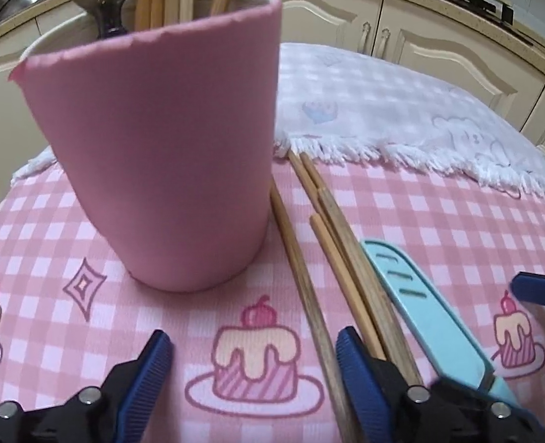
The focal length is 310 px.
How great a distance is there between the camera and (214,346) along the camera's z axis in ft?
0.39

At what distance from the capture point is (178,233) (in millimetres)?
98

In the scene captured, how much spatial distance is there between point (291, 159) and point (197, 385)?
5.36 inches

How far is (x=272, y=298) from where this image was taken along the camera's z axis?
0.436ft

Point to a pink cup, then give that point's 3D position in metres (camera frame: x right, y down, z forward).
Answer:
(161, 147), at (-0.027, -0.019, 0.070)

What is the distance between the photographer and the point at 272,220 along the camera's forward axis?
16.0cm

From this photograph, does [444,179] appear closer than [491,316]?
No

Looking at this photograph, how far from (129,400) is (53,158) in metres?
0.20

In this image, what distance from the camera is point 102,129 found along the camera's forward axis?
6.1 cm

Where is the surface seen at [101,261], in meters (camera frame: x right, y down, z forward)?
(-0.087, 0.019, 0.138)

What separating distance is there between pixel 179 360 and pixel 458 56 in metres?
0.75

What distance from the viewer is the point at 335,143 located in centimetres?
19.3

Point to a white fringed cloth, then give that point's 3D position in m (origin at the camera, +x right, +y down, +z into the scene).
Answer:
[398,122], at (0.102, -0.082, 0.223)

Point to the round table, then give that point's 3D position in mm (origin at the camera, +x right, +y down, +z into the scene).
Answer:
[1,232], at (-180, 1, 144)

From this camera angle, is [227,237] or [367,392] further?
[227,237]

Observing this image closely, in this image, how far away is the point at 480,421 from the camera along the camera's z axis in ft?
0.20

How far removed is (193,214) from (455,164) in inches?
7.61

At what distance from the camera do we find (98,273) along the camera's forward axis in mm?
134

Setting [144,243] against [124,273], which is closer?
[144,243]

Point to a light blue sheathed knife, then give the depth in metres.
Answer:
(423, 306), 0.128 metres

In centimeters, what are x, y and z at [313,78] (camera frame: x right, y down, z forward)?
(3.9, -13.1, 25.7)
